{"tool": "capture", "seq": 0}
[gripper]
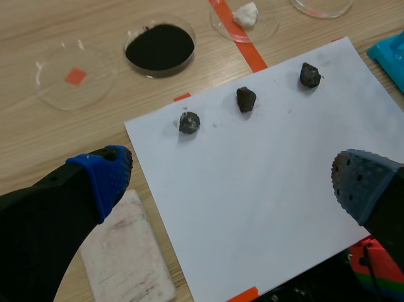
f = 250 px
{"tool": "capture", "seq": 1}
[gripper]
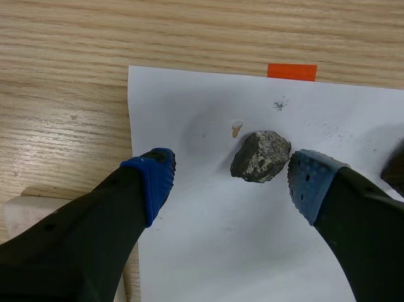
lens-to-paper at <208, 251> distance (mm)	155
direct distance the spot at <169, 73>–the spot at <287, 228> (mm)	106
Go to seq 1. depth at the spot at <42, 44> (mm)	108
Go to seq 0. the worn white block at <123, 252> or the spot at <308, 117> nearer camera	worn white block at <123, 252>
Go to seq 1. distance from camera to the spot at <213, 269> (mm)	162
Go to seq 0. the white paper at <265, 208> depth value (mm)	243
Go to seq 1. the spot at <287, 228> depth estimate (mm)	142
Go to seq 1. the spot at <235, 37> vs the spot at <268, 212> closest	spot at <235, 37>
